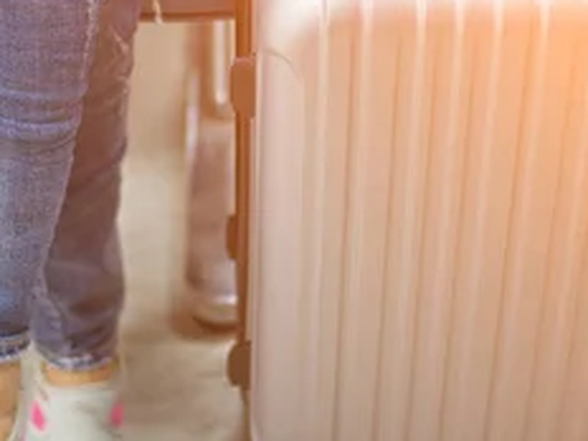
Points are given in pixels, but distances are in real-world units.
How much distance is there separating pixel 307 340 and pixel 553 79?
279 millimetres

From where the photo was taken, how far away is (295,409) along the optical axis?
1.30 m

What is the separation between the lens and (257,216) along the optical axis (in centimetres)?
121

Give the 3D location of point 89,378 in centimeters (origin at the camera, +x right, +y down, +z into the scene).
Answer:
(-17, 13, 137)

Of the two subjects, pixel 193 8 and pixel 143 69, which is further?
pixel 143 69

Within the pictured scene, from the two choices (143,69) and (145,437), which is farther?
(143,69)

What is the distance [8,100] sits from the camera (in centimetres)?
106

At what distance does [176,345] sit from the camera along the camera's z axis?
5.07ft

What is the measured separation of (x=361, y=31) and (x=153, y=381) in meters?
0.53

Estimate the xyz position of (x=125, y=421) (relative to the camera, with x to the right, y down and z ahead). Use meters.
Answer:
(-0.15, 0.18, 1.47)

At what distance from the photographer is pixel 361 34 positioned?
109 cm

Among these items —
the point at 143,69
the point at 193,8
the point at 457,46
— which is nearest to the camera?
the point at 457,46

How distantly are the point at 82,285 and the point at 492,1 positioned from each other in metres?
0.43

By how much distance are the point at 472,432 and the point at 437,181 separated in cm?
25

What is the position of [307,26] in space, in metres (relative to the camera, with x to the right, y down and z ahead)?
(0.01, -0.12, 1.08)

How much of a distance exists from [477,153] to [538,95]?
6 cm

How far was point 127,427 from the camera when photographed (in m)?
1.47

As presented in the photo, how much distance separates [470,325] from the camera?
48.8 inches

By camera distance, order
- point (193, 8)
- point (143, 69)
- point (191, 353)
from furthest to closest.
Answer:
point (143, 69)
point (191, 353)
point (193, 8)

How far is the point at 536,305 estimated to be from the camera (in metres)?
1.23

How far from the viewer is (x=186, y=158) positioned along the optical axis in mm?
1704

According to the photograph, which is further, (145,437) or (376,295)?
(145,437)

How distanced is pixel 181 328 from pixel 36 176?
497 millimetres
